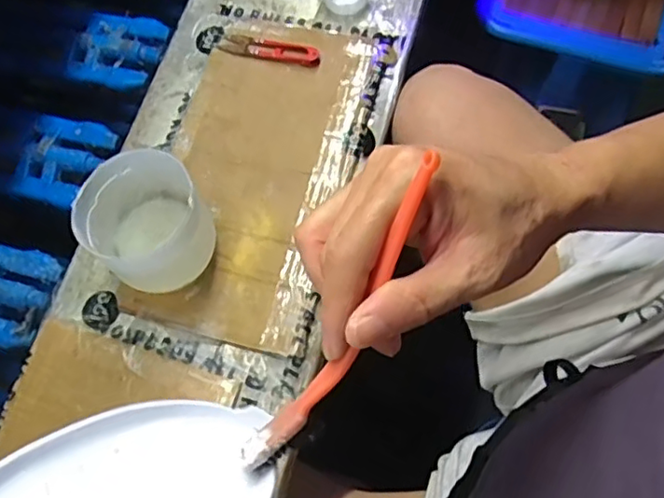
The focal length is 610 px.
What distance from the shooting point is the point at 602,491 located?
0.275 metres

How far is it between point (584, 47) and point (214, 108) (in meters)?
0.566

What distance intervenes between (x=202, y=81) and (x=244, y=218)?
0.151 meters

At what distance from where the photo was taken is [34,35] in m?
0.666

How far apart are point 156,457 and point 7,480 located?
64mm

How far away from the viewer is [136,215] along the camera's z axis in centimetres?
49.9

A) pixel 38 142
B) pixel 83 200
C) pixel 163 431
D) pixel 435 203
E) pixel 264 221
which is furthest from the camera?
pixel 38 142

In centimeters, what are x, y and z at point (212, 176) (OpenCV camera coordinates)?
(-10.8, -6.5, 54.4)

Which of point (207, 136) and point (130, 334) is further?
point (207, 136)

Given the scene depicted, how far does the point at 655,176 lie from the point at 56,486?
308 mm

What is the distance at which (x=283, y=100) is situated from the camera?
0.569 meters

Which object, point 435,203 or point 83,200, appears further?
point 83,200

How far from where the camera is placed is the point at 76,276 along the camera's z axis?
0.526m

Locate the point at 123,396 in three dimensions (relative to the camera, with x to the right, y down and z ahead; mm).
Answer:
(-165, 117, 475)

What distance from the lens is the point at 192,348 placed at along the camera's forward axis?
0.496 meters

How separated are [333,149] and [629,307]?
0.890 feet

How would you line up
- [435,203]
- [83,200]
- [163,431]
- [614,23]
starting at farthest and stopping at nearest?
[614,23], [83,200], [163,431], [435,203]

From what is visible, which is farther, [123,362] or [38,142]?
[38,142]

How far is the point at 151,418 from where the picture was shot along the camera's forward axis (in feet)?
0.973

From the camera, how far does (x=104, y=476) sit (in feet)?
0.889

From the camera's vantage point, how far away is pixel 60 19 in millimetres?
671

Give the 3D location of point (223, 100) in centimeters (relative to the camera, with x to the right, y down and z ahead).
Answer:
(-10.3, -14.0, 57.2)

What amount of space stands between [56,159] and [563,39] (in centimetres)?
67.5
